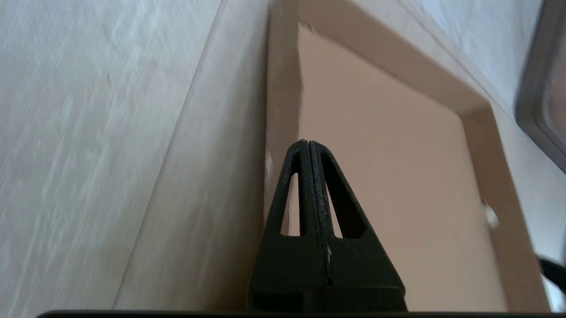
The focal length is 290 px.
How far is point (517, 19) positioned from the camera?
0.47 m

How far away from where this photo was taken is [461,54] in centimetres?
38.9

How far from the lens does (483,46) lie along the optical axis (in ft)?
1.37

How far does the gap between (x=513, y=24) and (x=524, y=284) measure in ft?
1.33

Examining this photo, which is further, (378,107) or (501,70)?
(501,70)

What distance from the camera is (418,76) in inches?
11.46

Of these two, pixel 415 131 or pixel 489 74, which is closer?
pixel 415 131

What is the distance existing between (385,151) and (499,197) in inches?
6.96

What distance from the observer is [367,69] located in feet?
0.88

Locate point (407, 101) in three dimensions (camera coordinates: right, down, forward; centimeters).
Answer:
(12.8, -6.4, 29.7)

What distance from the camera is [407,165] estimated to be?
10.85 inches

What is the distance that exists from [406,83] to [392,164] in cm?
9.8

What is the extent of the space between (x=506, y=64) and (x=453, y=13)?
0.16 meters

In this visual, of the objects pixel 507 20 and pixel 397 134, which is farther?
pixel 507 20

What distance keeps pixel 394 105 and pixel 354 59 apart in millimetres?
62

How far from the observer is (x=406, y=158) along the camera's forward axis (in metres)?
0.28

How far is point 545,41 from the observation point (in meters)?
0.50

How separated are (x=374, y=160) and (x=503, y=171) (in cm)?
19.2

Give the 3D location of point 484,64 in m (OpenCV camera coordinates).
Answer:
(0.300, -0.147, 0.424)

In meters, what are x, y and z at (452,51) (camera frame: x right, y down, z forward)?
(0.222, -0.146, 0.376)

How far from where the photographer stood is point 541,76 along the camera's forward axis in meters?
0.49
